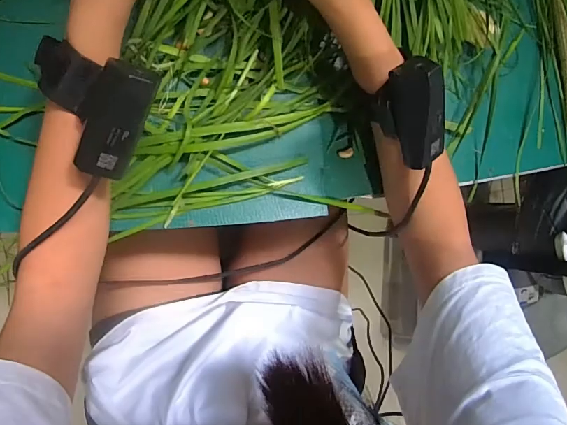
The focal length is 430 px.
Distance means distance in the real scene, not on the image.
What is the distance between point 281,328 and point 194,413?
130 millimetres

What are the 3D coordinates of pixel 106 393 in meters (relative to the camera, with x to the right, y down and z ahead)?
(-0.170, 0.200, 0.402)

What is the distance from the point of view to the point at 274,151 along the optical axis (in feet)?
1.14

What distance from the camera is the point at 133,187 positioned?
317mm

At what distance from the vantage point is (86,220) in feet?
0.89

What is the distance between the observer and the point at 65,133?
241mm

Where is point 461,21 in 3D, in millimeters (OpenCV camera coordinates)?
(177, -159, 346)

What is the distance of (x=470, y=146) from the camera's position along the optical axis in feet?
1.31

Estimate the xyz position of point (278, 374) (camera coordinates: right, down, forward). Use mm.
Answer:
(4, 123, 316)

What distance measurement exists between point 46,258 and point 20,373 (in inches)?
3.43

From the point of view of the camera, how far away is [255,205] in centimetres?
34.8

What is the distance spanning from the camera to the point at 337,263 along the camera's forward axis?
52.4 centimetres

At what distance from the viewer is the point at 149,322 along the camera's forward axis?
44.9 cm

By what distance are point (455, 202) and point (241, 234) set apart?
0.30m

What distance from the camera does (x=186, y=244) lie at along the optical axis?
0.51m
